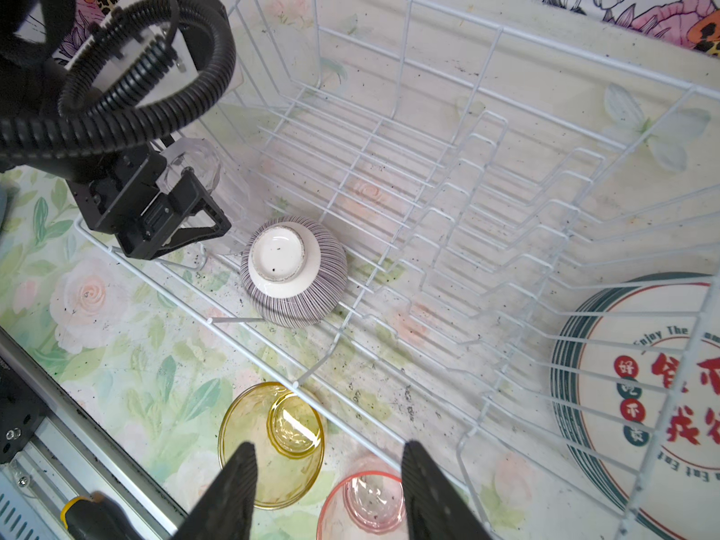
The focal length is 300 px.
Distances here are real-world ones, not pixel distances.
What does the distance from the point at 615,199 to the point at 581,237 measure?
5.7cm

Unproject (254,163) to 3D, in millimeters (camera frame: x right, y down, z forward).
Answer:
(-139, -128, 386)

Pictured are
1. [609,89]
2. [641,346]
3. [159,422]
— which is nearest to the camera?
[641,346]

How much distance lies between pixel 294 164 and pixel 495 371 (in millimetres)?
316

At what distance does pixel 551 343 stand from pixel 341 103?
1.168 feet

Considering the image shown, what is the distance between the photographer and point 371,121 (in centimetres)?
39.5

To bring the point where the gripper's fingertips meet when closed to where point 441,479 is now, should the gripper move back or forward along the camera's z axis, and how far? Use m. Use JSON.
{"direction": "back", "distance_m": 0.018}

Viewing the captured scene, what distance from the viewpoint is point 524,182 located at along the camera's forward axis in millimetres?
365

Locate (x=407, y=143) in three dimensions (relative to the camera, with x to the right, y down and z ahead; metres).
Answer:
(0.055, -0.142, 0.384)

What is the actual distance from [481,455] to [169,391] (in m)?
0.332

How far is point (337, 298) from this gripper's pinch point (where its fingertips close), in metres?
0.210

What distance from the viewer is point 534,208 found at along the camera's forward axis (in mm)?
357

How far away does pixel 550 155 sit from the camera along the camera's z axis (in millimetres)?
373

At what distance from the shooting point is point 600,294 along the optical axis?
293 mm

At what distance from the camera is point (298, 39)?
437 millimetres

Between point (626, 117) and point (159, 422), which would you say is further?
point (626, 117)

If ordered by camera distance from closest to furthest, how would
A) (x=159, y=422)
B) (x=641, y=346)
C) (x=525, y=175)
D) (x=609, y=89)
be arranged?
(x=641, y=346) < (x=159, y=422) < (x=525, y=175) < (x=609, y=89)

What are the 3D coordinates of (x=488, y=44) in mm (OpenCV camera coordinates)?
(160, -266, 418)

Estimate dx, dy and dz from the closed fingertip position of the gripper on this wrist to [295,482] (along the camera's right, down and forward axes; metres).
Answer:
(-0.054, 0.144, 0.197)

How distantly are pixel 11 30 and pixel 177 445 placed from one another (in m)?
0.331

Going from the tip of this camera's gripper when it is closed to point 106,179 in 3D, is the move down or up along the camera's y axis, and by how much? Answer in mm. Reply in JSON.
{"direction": "up", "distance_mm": 109}

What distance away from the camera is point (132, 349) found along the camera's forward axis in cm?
32.8

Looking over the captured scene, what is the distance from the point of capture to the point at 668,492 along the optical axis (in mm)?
255

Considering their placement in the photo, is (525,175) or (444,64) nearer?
(525,175)

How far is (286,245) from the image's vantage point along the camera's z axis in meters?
0.267

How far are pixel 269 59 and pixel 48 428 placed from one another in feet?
1.711

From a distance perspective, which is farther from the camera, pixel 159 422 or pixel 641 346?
pixel 159 422
